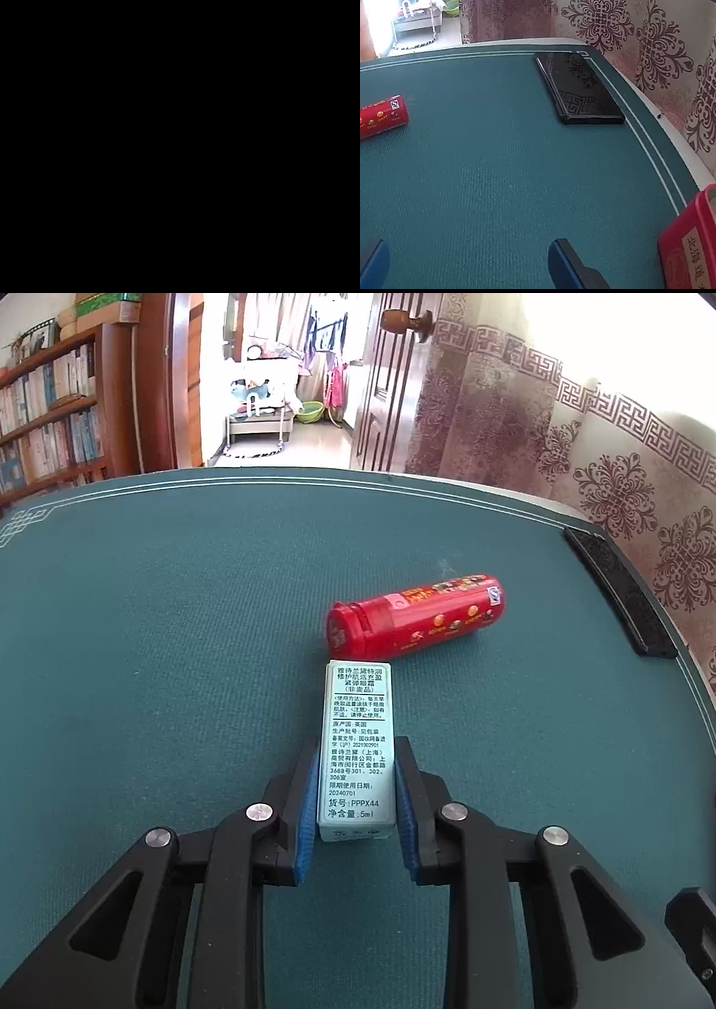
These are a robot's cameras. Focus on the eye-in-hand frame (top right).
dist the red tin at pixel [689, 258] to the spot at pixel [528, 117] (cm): 20.1
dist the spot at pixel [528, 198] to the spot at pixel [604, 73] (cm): 25.2
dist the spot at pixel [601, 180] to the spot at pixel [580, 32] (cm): 34.5
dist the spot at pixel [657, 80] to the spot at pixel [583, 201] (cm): 23.7
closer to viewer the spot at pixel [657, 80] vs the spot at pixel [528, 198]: spot at pixel [528, 198]
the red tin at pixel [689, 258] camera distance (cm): 14.1
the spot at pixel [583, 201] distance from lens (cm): 20.6
